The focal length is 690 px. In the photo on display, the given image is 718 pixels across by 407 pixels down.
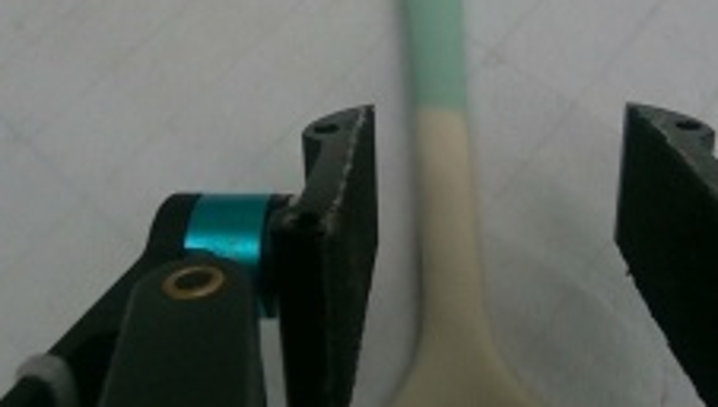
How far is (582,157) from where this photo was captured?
0.122 meters

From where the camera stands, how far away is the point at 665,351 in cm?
10.8

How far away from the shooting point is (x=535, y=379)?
0.109 metres

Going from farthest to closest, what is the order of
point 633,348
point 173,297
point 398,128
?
point 398,128, point 633,348, point 173,297

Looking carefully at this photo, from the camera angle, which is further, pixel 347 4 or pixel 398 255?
pixel 347 4

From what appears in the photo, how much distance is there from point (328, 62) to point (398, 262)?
4.4 centimetres

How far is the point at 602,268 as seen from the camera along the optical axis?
0.114 metres

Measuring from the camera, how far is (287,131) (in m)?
0.133

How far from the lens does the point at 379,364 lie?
0.114 metres

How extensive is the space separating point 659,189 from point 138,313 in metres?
0.060

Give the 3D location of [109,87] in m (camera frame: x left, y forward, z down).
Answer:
(0.050, 0.142, -0.024)

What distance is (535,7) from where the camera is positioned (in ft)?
0.445

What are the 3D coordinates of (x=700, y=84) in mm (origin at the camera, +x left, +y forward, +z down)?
(-65, 124, -22)

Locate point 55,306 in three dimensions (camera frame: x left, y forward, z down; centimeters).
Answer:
(5.1, 12.6, 1.7)

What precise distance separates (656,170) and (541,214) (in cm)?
3.7

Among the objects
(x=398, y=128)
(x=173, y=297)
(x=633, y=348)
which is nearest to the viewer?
(x=173, y=297)

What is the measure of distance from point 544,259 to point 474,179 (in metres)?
0.019

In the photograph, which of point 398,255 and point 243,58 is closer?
point 398,255

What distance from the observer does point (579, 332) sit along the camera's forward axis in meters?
0.111

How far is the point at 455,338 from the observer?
4.41 inches

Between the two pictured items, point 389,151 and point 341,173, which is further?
point 389,151
